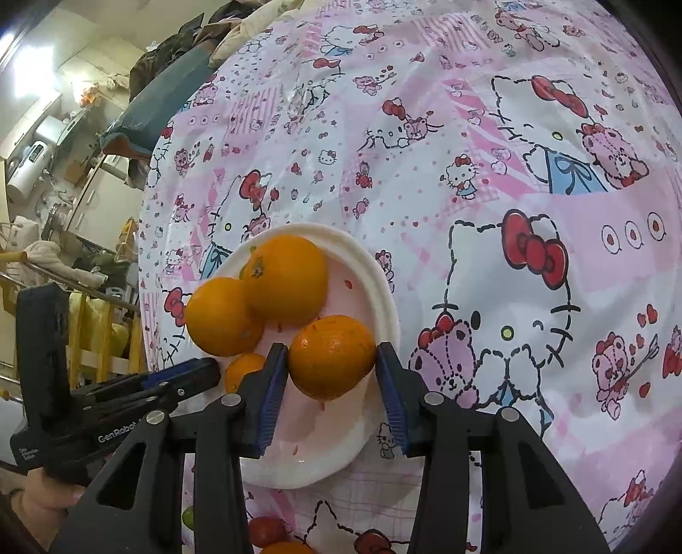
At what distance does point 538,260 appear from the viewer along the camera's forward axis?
0.11 m

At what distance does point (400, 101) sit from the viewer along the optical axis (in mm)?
188

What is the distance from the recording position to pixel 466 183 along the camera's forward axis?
141 mm

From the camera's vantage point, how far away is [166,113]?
354 mm

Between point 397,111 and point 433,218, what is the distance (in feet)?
0.39

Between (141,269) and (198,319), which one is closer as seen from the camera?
(198,319)

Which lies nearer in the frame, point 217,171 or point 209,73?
point 217,171

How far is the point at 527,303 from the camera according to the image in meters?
0.11

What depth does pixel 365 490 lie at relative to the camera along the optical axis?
0.410 feet

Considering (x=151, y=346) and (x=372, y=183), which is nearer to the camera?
(x=372, y=183)

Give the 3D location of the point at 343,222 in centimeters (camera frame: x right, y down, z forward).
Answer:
(1.0, -4.6, 19.3)

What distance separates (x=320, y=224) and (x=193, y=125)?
359mm

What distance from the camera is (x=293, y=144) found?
25.1 centimetres

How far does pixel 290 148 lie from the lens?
0.25 m

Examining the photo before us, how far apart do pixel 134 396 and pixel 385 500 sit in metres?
0.17

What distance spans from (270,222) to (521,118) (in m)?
0.24

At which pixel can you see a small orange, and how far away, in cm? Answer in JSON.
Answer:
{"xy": [331, 356], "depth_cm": 10.0}

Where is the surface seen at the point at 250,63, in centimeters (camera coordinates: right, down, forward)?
(-16.0, -43.8, 36.9)
